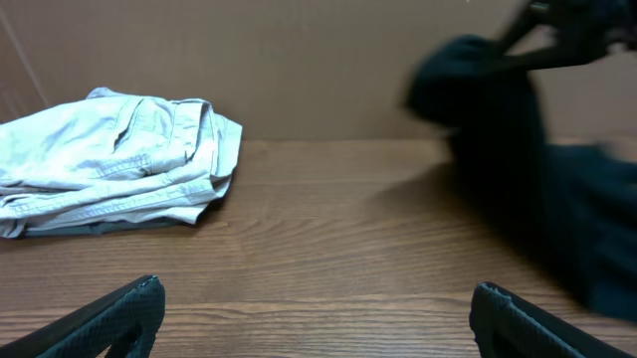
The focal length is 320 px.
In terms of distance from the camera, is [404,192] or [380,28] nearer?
[404,192]

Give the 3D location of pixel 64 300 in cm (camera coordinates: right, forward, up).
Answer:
(-23.7, 29.6, -11.2)

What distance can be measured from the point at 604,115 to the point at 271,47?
66.6 cm

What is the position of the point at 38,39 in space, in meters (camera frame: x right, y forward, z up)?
(-0.447, 0.508, 0.224)

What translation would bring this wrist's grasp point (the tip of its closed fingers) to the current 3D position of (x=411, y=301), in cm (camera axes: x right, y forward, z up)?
(8.6, 20.4, -7.9)

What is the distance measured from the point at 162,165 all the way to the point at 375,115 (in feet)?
1.250

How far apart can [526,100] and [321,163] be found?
1.032ft

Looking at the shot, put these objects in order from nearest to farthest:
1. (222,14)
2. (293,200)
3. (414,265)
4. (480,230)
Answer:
(414,265) < (480,230) < (293,200) < (222,14)

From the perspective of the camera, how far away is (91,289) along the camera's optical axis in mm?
306

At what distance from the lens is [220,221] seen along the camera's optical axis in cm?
40.2

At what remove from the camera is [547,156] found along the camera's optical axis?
0.299m

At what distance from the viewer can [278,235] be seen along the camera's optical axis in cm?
38.0

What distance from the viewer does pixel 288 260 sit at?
34.5 cm

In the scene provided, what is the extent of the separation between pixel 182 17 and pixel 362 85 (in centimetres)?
31.2

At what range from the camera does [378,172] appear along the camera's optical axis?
20.26 inches

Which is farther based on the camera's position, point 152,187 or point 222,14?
point 222,14

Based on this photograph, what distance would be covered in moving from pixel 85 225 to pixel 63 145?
4.93 inches

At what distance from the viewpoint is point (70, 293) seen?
0.303 m

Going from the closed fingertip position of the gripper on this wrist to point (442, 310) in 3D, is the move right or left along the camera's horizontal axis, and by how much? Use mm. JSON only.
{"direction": "right", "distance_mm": 112}

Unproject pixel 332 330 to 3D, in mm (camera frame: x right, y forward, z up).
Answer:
(11, 273, -128)

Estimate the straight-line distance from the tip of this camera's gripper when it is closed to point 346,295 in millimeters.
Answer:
224

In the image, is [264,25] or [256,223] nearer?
[256,223]

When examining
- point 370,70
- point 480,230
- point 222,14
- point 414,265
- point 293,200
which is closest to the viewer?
point 414,265

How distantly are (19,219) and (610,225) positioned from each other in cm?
69.0

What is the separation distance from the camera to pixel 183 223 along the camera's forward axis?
39.6cm

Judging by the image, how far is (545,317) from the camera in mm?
69

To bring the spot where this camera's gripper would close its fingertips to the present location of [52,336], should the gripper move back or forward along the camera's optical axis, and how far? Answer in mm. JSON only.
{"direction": "back", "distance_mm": 36}
